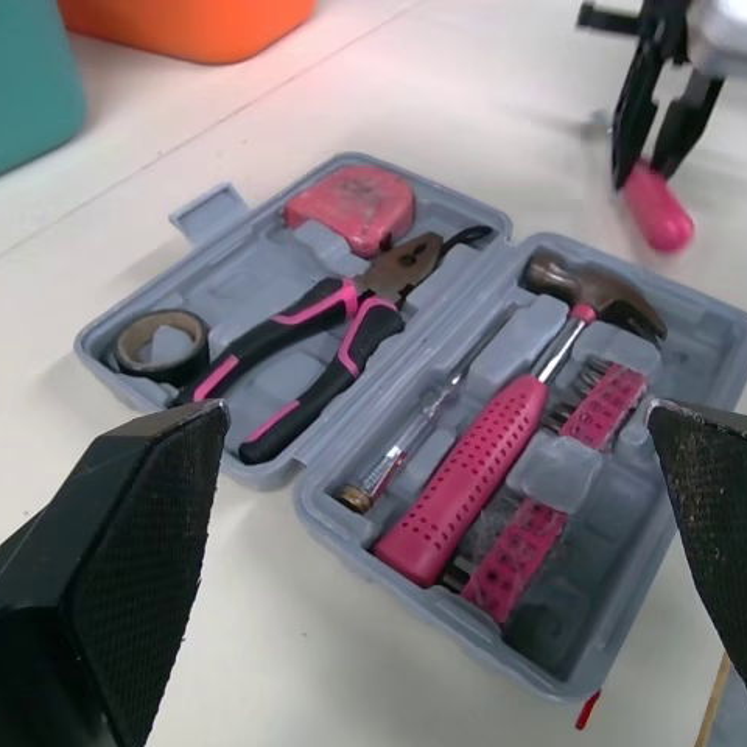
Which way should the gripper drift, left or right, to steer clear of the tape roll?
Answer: Right
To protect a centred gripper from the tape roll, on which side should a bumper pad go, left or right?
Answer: Left
